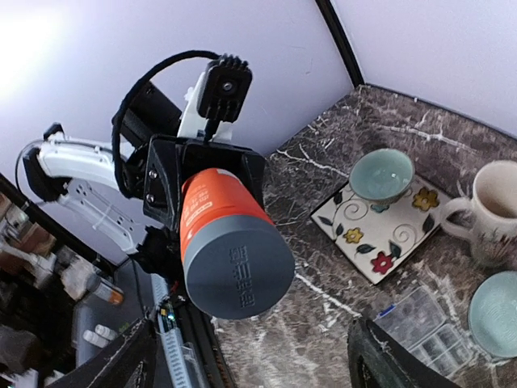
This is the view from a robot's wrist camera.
Prompt: Looking down the gripper's axis, how far ahead of the tips is the floral tile? Reply in plain English.
Response: About 301 millimeters along the axis.

Prompt: Is the floral tile right of the gripper or left of it? Reply in plain English.
Response: The answer is right.

